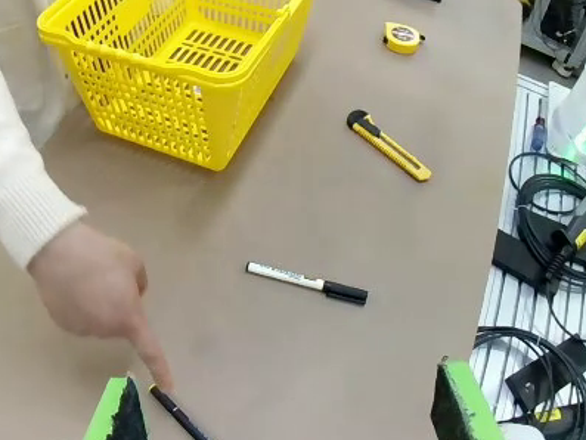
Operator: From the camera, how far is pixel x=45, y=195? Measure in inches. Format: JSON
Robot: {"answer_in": 15.9}
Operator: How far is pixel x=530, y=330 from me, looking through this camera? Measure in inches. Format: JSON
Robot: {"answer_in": 29.2}
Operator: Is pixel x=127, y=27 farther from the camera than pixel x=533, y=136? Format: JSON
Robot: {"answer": false}
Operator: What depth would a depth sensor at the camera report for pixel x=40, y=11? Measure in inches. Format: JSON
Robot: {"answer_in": 23.7}
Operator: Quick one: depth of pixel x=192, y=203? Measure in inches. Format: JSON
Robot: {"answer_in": 25.0}
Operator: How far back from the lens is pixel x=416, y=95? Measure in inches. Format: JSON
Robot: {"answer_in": 31.0}
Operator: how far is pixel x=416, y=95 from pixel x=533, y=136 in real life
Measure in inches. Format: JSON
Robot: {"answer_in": 13.4}
